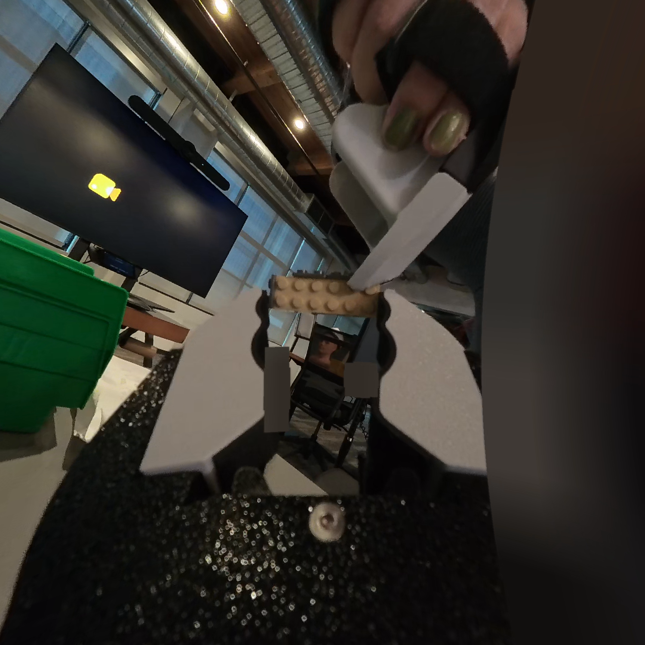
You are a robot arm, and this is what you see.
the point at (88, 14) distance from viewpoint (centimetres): 271.5
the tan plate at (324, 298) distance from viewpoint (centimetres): 13.7
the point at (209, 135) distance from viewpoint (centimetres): 359.9
